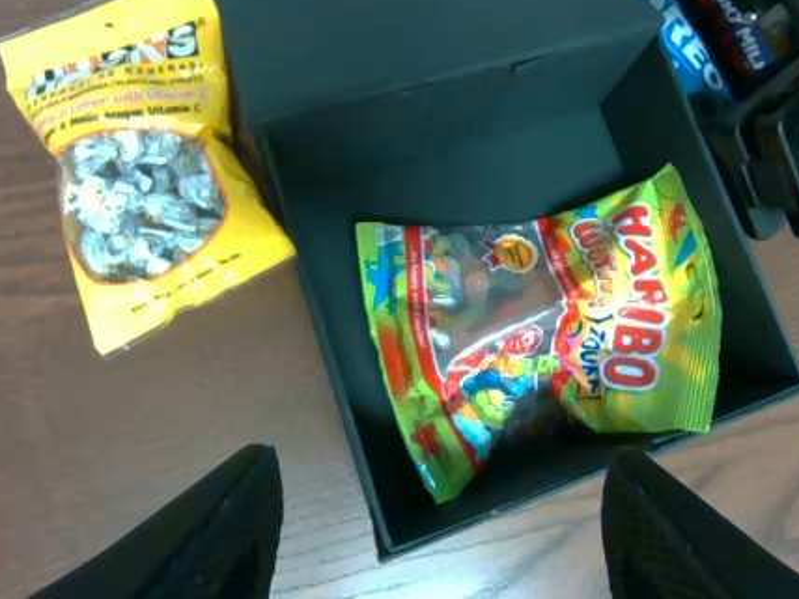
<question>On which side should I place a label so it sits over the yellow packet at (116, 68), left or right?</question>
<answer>Left</answer>
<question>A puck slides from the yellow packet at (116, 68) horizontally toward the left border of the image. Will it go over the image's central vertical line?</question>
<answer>No</answer>
